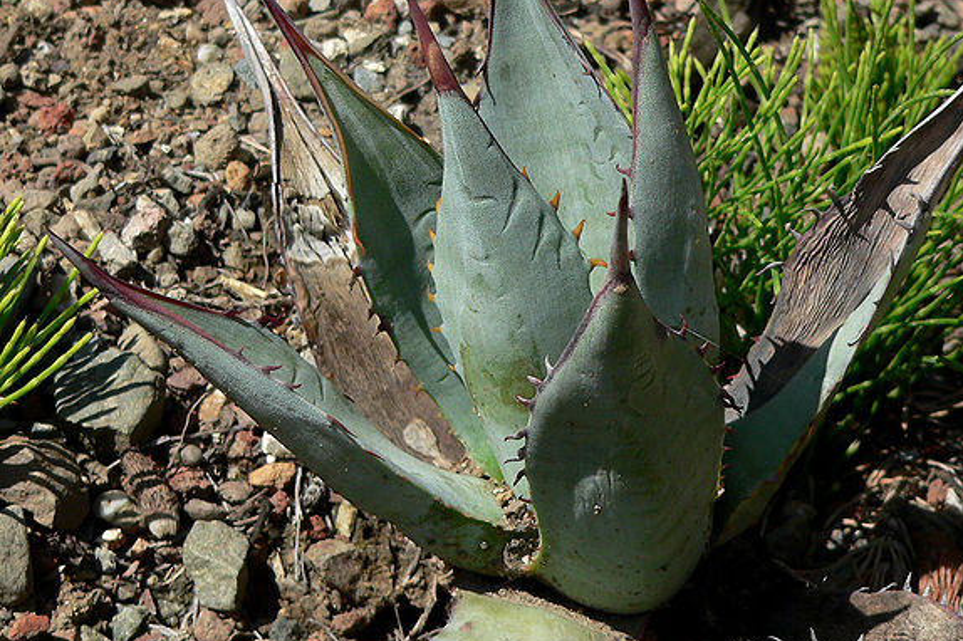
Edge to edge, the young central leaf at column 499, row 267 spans 0.049 m.
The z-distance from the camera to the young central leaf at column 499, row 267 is 0.628 m.
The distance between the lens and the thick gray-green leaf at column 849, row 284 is 0.679 m.
